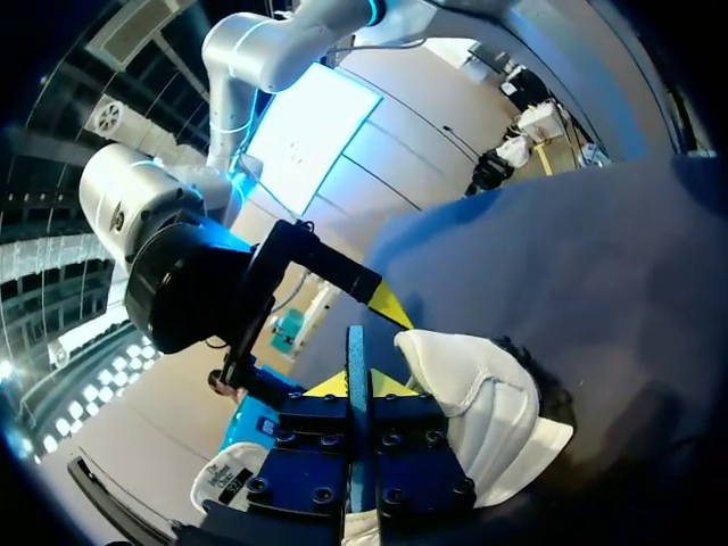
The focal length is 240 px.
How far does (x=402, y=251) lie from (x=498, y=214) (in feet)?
1.027

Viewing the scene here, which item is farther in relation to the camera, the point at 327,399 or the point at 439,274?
the point at 439,274

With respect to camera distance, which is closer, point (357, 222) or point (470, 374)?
point (470, 374)

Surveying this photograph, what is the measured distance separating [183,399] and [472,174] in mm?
3613

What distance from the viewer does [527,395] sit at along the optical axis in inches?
3.47

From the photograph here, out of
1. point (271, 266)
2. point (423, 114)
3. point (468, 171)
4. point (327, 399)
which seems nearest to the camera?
point (327, 399)

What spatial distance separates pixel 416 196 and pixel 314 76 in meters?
1.379

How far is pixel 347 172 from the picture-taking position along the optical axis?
6.446 ft

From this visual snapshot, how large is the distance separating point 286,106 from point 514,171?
1938 millimetres

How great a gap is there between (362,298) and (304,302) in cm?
221.5

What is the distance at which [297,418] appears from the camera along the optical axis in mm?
69

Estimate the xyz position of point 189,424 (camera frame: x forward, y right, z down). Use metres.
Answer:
(1.437, -1.550, 1.313)

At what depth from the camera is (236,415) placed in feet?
2.210

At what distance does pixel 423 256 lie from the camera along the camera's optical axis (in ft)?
1.524

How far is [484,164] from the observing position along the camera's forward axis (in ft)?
6.081

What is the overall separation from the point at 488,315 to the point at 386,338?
0.210m

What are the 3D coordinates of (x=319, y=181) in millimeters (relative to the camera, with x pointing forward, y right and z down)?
(1566, -300, -679)

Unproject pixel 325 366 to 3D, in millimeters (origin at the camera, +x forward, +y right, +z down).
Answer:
(593, -94, 230)

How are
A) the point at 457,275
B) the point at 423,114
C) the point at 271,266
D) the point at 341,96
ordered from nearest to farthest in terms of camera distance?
the point at 271,266 < the point at 457,275 < the point at 341,96 < the point at 423,114

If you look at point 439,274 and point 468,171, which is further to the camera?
point 468,171

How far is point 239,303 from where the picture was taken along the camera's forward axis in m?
0.139

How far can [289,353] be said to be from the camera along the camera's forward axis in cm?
182.9

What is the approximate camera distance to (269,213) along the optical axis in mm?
2020
